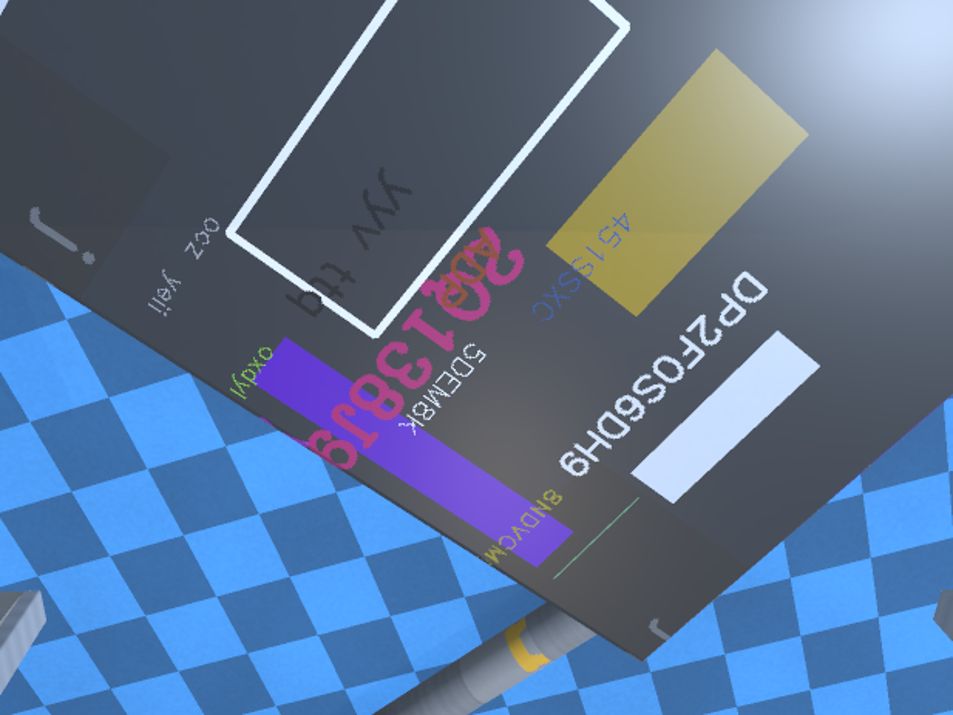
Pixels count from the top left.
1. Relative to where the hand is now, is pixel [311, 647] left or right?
left
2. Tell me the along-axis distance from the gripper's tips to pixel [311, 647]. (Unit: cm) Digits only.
2.4
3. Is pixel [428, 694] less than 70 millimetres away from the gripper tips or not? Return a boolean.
True
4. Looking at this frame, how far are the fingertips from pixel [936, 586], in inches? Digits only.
3.0
